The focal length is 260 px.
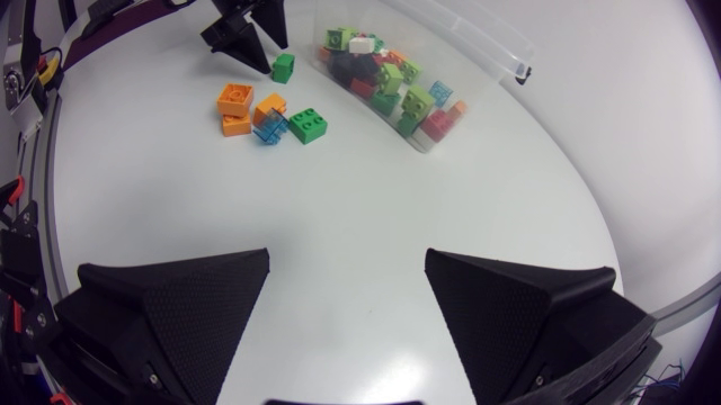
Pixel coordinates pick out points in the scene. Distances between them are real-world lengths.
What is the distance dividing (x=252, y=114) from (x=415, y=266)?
25.3 cm

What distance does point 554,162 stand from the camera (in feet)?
1.421

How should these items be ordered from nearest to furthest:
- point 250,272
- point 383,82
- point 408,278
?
point 250,272 → point 408,278 → point 383,82

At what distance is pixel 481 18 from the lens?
27.3 centimetres

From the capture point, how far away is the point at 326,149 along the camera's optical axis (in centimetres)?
28.7

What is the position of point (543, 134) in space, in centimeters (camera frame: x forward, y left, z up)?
(48.0, -46.7, 13.4)

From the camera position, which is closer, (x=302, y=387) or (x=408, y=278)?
(x=302, y=387)

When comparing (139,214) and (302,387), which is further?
(139,214)

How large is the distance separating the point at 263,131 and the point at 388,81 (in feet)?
0.510

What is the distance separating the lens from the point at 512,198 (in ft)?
1.083

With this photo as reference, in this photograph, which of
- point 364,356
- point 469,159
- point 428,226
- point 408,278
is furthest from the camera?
point 469,159

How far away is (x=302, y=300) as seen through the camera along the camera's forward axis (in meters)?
0.201

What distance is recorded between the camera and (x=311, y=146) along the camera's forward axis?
28.4cm

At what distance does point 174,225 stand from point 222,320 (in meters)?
0.188

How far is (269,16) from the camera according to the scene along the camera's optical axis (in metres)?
0.287

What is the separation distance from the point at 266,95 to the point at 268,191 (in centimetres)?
14.6

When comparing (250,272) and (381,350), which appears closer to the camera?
(250,272)

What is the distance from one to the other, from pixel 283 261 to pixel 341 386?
12.4cm

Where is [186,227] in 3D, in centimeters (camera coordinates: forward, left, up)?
(20.3, 15.4, -3.6)

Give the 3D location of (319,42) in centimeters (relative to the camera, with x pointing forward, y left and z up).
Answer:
(32.2, 4.4, 21.1)

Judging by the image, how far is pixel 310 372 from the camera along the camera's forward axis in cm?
17.1

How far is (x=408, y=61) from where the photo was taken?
0.245 meters

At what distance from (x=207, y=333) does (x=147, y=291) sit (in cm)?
2.8
